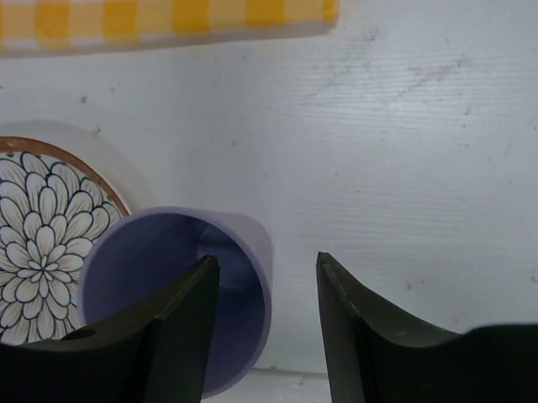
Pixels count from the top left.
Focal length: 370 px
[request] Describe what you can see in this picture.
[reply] Two black gripper fingers are over a white surface with a purple cup, a round dish with a petal pattern, and a yellow and white checked cloth.
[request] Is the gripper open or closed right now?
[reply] The gripper is open, with a gap between its two fingers.
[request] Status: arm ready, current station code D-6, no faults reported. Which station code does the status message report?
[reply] The station code is D-6.
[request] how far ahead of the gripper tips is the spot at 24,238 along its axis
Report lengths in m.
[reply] Approximately 0.09 m
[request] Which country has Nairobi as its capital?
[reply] Nairobi is the capital of Kenya.
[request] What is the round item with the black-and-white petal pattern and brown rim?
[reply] It looks like a decorated plate or shallow dish.
